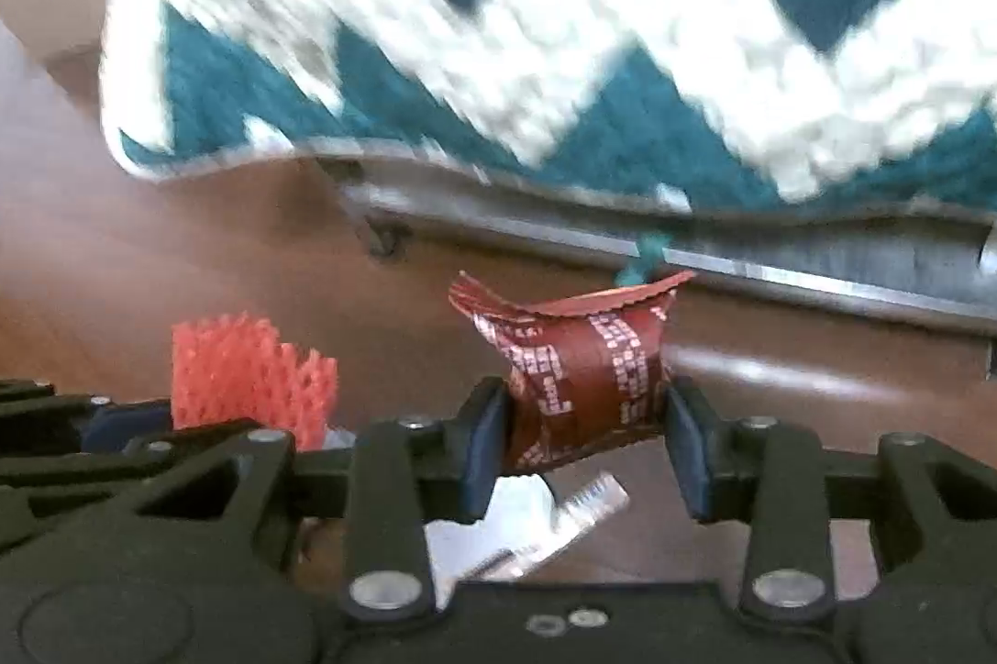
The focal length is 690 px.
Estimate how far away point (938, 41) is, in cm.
21.5
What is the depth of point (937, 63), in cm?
22.3
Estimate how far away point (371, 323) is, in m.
0.582
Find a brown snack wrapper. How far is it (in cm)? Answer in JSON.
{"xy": [586, 381], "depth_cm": 12.3}
